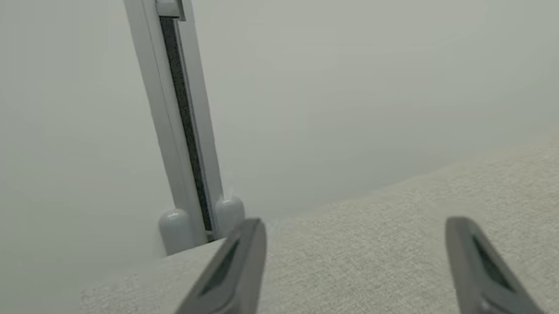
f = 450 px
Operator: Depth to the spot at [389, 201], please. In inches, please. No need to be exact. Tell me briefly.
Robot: About 14 inches.
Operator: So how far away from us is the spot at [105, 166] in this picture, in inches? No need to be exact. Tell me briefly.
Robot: Estimated at 23 inches.
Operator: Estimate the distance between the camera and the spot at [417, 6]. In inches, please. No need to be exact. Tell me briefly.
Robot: 26 inches or so.
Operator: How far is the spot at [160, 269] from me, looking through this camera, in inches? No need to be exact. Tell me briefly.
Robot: 12 inches, roughly.
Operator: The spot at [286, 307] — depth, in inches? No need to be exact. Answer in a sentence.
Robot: It's 9 inches away.
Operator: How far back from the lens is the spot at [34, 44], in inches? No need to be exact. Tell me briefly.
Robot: Approximately 20 inches.
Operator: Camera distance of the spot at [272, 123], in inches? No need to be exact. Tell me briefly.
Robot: About 25 inches.
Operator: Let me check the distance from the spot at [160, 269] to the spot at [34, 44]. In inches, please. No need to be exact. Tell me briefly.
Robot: 13 inches or so.
